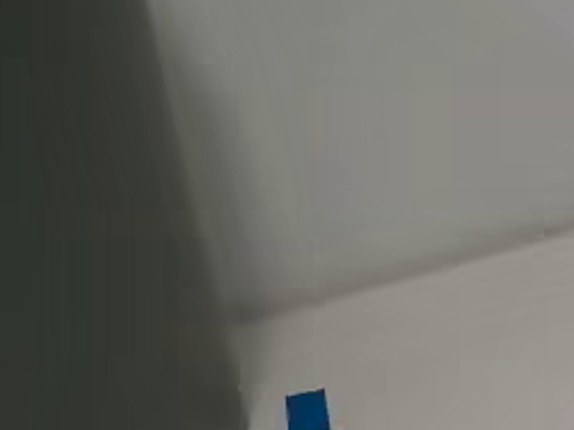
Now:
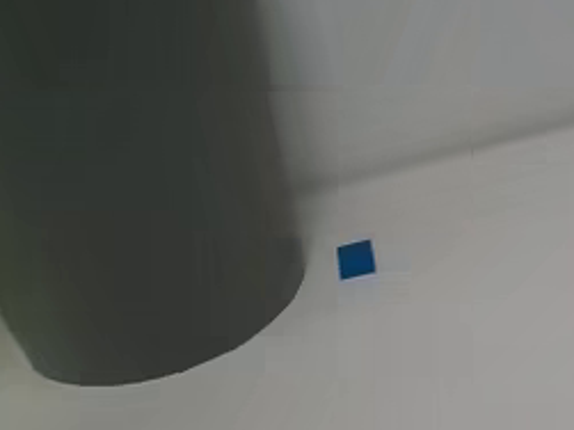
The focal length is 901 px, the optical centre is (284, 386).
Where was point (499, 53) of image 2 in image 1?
[466, 160]
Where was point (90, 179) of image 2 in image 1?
out of view
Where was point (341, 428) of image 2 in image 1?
out of view
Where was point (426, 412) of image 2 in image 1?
out of view
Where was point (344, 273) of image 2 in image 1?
out of view
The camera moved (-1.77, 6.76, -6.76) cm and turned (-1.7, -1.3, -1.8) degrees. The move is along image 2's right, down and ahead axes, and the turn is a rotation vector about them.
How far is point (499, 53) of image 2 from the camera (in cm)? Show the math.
Same point in image 1: (466, 160)
Lens distortion: small
Corrected for the turn = (466, 160) rotated by (1.7, 1.3, 1.8) degrees = (496, 136)
Disparity in y = 136 − 53 = 83 px
Pixels from centre = 136 − 386 = -250 px
Depth = (focal length × move down − pixels from centre × move ahead) ÷ disparity = (901 × 6.76 − (-250) × (-6.76)) ÷ 83 = (6090.76 − 1690) ÷ 83 = 4400.76 ÷ 83 = 53.0 cm
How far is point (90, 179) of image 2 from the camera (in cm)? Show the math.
Same point in image 1: out of view, so can't triangulate
Depth ≈ 36.5 cm
